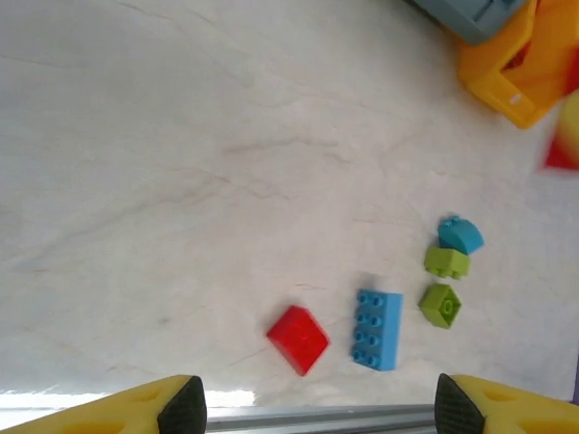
gripper aperture needed for the blue lego @ (x=379, y=308)?
About 3.7 cm across.
Give me the depth of the orange bin @ (x=546, y=22).
Looks like 46.8 cm.
The lime green lego @ (x=440, y=303) and the blue lego @ (x=379, y=308): which one is nearer to the camera?
The blue lego is nearer.
Work out how long the blue lego @ (x=379, y=308) is.
close to 6.1 cm
